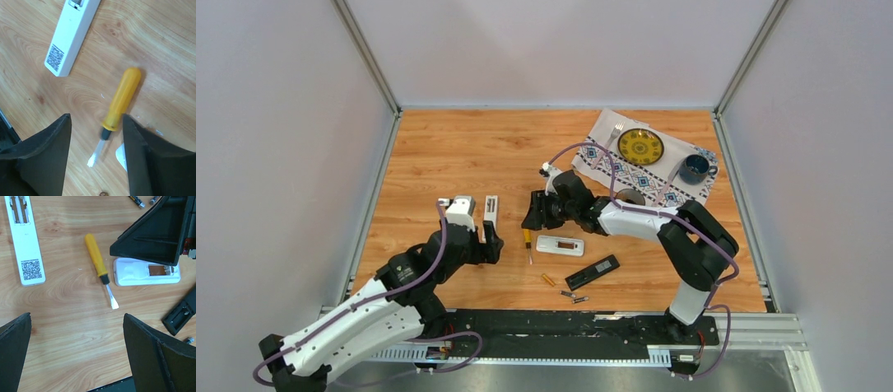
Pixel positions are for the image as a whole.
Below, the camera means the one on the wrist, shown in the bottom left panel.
Gripper aimed at the long white remote seen at <24, 241>, within 4 cm? Return a boolean.
false
How far to the left or right of where the gripper is pointing is the black remote seen at <191, 302>?
21.6 cm to the right
Along the approach direction, how far is the long white remote seen at <24, 241> past the fingertips?
14.2 cm
Estimate how much forward motion is left before the fingertips draw level with the black remote seen at <191, 302>.
12.0 cm
